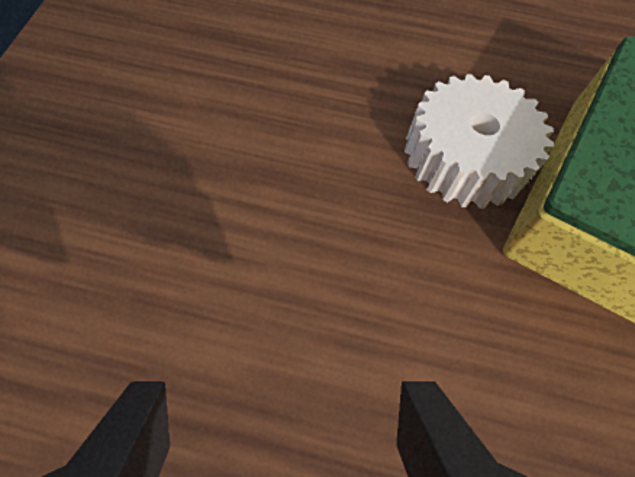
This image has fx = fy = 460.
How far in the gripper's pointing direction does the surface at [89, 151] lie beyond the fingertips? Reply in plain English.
Close to 12.8 cm.
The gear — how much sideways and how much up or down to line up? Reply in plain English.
Just 7.7 cm to the right and 5.2 cm up.
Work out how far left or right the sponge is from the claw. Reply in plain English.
My estimate is 11.2 cm to the right.
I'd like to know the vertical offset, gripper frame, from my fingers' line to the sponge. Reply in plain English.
Go 4.0 cm up.
